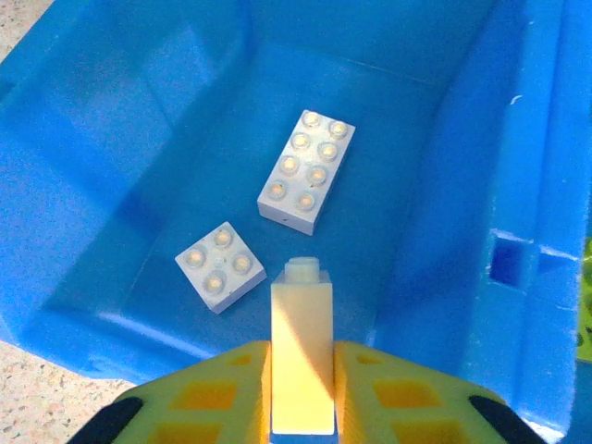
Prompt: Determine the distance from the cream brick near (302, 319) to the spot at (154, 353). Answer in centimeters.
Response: about 6.8 cm

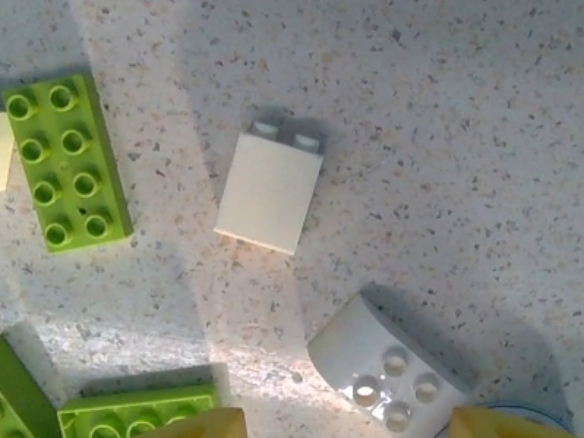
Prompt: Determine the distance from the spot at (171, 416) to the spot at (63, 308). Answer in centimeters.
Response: about 6.3 cm

